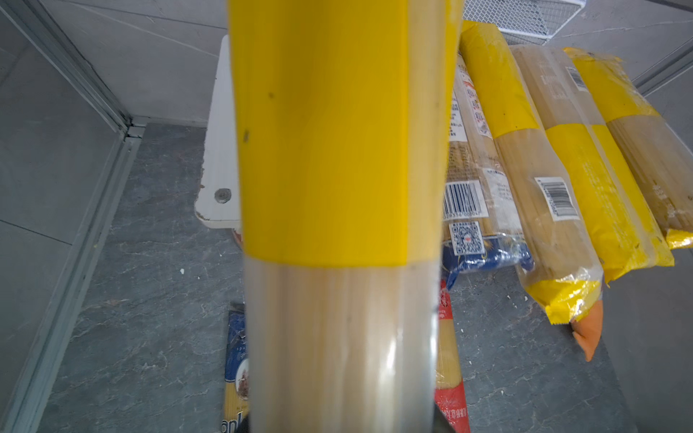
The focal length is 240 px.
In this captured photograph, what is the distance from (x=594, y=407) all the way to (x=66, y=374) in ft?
3.277

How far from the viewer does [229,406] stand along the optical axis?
388 millimetres

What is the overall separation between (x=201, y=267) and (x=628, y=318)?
984mm

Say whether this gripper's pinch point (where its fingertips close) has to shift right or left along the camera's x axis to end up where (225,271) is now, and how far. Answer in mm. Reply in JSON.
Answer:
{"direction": "left", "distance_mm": 241}

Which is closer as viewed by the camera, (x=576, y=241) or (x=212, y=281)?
(x=576, y=241)

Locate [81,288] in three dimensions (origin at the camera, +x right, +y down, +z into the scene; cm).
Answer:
(-47.9, 14.1, 43.9)

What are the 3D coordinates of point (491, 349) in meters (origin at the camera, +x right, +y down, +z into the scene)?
(0.315, 0.291, 0.525)

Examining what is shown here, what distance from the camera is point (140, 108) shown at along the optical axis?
57.9 cm

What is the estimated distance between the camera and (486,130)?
0.223 meters

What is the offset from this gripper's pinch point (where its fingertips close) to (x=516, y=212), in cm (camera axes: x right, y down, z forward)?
(13.5, -4.6, 9.6)

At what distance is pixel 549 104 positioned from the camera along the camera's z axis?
26.9cm

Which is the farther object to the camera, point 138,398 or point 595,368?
point 595,368

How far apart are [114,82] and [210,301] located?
482mm

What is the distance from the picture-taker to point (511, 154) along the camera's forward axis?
0.727 feet

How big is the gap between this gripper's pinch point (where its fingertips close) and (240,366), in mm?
414

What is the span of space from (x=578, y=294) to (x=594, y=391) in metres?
0.602

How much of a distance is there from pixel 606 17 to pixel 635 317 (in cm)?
62.0

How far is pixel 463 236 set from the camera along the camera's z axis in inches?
7.07

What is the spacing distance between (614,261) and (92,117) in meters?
0.879

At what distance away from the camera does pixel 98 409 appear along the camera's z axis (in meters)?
0.382

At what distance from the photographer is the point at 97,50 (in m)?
0.461

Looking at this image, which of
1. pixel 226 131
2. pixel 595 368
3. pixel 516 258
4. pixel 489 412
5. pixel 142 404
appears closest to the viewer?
pixel 516 258

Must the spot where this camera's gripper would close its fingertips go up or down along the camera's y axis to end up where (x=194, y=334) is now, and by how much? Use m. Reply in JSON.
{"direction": "down", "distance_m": 0.167}

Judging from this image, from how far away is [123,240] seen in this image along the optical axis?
1.564ft

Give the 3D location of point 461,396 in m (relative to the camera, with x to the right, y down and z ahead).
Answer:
(0.215, 0.334, 0.454)

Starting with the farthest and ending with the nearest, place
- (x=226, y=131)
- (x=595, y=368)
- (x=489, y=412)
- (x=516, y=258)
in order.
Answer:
(x=595, y=368), (x=489, y=412), (x=226, y=131), (x=516, y=258)

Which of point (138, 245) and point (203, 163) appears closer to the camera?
point (203, 163)
